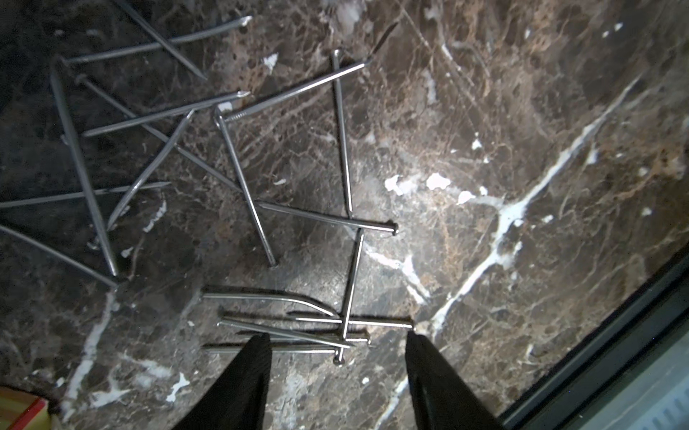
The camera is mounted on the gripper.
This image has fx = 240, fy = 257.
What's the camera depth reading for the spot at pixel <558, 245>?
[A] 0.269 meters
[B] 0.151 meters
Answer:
B
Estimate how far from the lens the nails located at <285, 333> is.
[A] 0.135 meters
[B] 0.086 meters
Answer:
A
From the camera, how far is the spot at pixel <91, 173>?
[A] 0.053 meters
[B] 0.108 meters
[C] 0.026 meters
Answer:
B
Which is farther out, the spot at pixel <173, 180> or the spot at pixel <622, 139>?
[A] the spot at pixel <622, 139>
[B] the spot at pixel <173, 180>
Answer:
A
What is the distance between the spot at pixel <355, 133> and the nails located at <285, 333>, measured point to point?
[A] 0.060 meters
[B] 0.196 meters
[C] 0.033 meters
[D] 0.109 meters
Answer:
D
